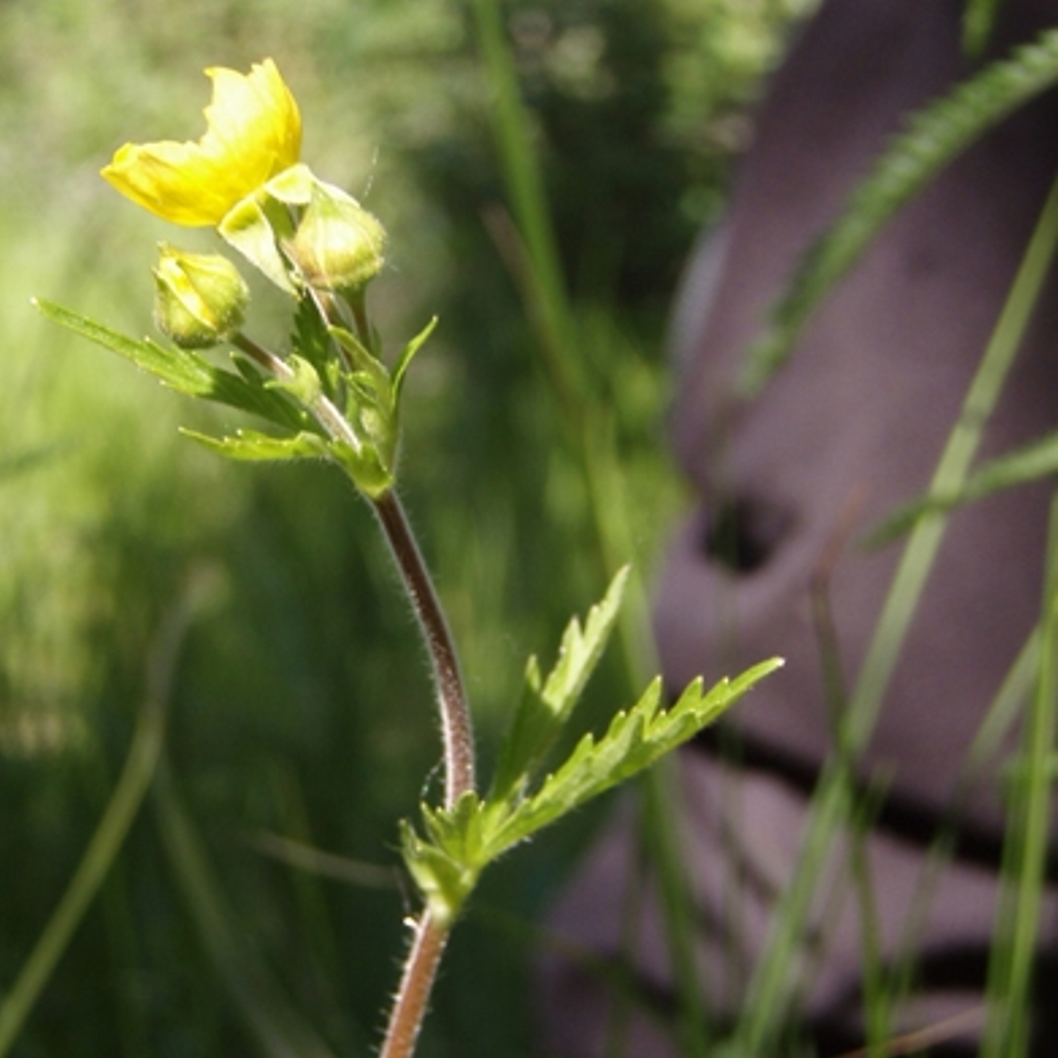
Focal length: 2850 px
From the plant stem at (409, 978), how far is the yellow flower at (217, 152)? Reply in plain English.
I'd say 67 mm.

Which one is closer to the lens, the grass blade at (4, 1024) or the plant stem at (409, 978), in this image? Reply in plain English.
The plant stem is the nearer one.

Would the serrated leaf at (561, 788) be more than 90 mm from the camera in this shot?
yes

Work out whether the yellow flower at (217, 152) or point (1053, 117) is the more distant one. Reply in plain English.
Point (1053, 117) is the farther one.

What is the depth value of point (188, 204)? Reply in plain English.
Somewhere near 221 mm.

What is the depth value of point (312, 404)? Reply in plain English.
About 224 mm.

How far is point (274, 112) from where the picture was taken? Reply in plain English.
That's 220 mm.

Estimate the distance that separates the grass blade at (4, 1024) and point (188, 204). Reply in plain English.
I'd say 135 mm.

